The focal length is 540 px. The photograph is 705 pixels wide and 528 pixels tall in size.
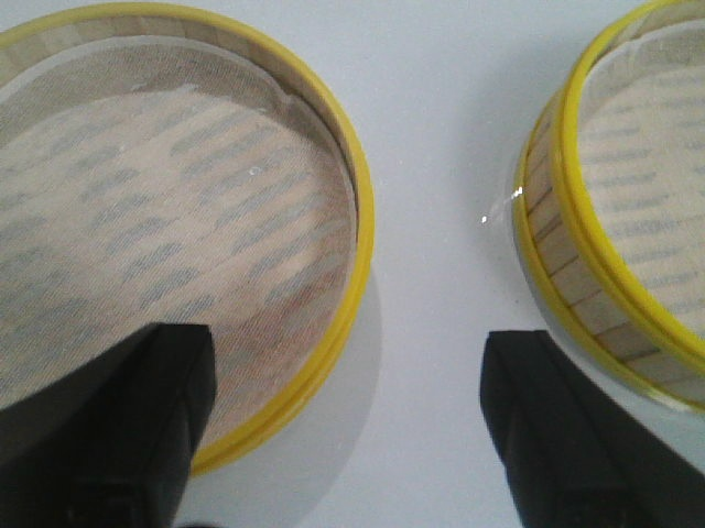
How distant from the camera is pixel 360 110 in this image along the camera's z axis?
330 millimetres

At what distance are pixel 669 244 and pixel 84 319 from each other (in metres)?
0.29

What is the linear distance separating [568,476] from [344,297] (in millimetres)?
151

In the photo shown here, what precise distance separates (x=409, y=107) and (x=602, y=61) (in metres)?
0.11

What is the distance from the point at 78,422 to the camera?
0.08 m

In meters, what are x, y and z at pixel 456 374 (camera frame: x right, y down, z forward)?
(0.053, 0.069, 0.277)

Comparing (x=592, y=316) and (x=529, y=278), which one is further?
(x=529, y=278)

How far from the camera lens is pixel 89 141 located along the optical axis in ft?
0.92

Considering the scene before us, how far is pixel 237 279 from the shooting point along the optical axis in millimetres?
256

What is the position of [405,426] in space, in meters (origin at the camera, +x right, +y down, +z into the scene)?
(0.026, 0.092, 0.267)

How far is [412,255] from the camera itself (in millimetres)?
298

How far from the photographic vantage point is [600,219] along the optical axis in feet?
0.93

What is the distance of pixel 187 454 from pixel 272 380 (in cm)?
14.8

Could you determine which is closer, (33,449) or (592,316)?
(33,449)

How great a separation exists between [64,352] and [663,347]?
0.852ft

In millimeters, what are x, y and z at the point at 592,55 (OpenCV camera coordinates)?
(121, -93, 275)

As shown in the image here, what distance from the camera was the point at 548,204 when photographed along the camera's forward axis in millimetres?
269

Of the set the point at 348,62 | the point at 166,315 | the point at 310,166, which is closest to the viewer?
the point at 166,315

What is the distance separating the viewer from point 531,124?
1.095 ft

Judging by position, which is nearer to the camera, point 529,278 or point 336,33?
point 529,278

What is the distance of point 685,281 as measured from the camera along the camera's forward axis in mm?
273

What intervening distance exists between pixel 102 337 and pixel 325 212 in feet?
0.38

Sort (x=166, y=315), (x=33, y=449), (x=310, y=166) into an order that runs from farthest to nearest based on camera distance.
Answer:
1. (x=310, y=166)
2. (x=166, y=315)
3. (x=33, y=449)
